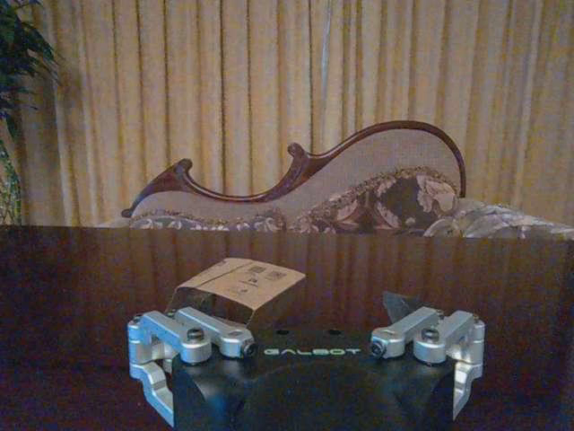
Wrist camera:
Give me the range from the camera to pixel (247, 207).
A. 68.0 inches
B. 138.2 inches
A
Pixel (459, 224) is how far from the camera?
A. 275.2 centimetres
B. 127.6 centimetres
B
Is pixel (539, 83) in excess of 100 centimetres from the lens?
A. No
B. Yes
B
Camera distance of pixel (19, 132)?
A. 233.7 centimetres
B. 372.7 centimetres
A
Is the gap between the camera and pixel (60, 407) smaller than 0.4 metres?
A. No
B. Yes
B
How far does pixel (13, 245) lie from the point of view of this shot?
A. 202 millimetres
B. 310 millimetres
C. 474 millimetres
C
